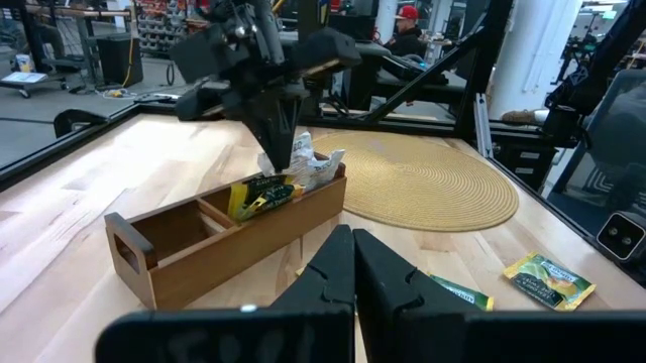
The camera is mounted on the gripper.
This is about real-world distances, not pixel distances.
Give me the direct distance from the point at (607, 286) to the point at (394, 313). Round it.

38cm.

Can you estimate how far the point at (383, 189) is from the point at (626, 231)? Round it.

28cm.

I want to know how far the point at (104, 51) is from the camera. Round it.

309cm.

